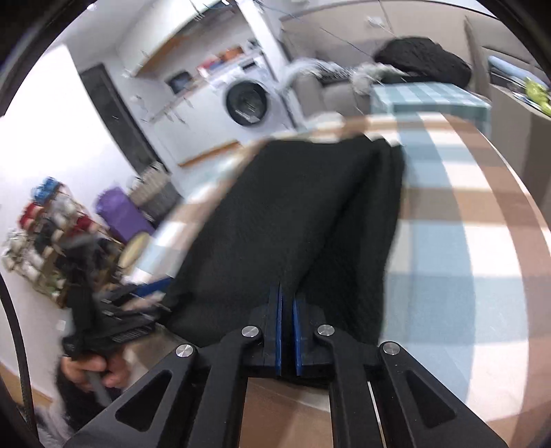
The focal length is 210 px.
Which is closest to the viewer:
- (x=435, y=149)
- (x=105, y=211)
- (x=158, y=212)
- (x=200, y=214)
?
(x=435, y=149)

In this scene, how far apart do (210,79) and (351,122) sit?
6.899 feet

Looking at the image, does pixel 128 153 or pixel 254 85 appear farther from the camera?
pixel 128 153

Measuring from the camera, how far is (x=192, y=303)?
21.9cm

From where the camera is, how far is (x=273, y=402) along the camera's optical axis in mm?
131

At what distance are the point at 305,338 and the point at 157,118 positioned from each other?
3349mm

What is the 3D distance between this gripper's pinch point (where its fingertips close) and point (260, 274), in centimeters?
7.8

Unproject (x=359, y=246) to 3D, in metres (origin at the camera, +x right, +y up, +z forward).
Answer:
(0.068, -0.009, 0.179)

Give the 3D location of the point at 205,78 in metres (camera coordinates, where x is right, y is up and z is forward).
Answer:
(-0.856, 1.749, 1.712)

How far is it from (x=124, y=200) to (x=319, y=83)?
6.163 feet

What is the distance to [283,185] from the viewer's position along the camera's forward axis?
28.3cm

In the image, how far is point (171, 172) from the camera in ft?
9.272

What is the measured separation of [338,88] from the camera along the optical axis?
1.367m

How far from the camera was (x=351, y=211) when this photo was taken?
206 mm

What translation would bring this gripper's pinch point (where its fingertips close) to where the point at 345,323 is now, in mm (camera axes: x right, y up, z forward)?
(46, -28, 12)

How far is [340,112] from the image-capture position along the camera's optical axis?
58.54 inches

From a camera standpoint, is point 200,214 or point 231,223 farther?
point 200,214

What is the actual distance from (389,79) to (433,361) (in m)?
1.684

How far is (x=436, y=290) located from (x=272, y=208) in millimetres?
209

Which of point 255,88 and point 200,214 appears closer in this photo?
point 200,214

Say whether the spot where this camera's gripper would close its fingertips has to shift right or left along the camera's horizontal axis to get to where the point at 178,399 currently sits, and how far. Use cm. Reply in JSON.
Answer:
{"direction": "left", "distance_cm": 3.2}

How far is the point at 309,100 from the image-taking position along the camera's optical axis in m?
1.498

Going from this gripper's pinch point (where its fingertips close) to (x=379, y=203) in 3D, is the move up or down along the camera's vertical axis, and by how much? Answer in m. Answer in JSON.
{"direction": "up", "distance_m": 0.071}

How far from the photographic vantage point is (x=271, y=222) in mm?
246

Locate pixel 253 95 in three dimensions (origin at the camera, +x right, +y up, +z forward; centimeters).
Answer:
(-29.5, 144.3, 178.3)

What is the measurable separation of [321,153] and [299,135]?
11.33 inches

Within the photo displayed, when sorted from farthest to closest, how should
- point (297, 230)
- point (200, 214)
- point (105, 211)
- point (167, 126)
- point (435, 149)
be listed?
point (167, 126), point (105, 211), point (200, 214), point (435, 149), point (297, 230)
